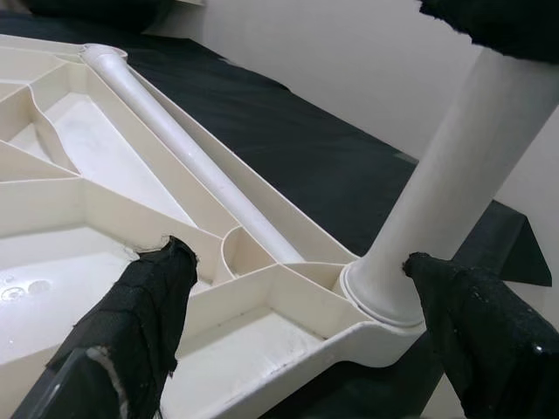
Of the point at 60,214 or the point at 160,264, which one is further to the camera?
the point at 60,214

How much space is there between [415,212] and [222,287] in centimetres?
11.7

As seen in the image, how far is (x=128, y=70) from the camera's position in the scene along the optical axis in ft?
1.480

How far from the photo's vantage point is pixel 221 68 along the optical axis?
33.77 inches

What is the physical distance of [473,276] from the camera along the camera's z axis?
8.1 centimetres

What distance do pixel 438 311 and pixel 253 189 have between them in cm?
24.4

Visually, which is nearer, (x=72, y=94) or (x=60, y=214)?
(x=60, y=214)

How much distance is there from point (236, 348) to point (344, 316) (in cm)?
6.8

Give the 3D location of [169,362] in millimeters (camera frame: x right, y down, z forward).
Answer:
(-25, 34, 80)

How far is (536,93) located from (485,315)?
0.140 meters

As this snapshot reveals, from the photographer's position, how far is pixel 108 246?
0.243 meters

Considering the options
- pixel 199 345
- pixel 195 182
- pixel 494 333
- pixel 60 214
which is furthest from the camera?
pixel 195 182

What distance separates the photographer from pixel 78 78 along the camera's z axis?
44.6 cm

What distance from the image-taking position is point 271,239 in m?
0.266

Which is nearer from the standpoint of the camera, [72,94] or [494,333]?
[494,333]

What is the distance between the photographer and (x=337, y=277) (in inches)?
9.52

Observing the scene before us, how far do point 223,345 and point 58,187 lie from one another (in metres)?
0.153

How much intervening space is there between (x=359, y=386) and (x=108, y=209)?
7.87 inches

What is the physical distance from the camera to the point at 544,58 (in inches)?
6.05

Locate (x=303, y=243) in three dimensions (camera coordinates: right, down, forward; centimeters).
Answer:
(1.7, 2.7, 27.9)

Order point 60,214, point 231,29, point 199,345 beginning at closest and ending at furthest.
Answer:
point 199,345 < point 60,214 < point 231,29

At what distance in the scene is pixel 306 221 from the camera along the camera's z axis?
0.929ft

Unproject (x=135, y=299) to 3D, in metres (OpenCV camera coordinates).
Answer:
(-0.028, 0.018, 0.069)
